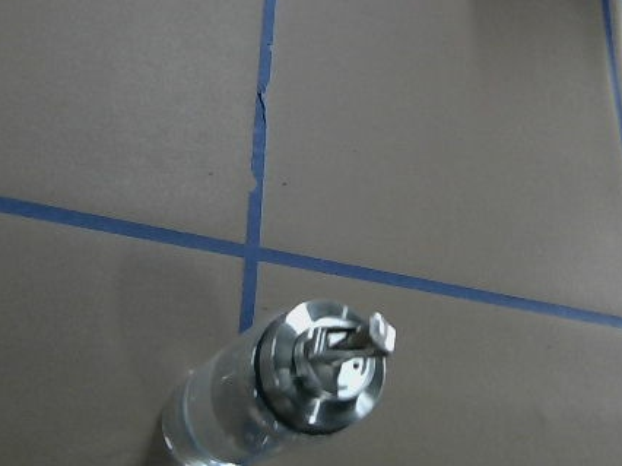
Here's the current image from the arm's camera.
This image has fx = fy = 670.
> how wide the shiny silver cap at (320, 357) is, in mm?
52 mm
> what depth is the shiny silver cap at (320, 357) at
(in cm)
25.8 cm
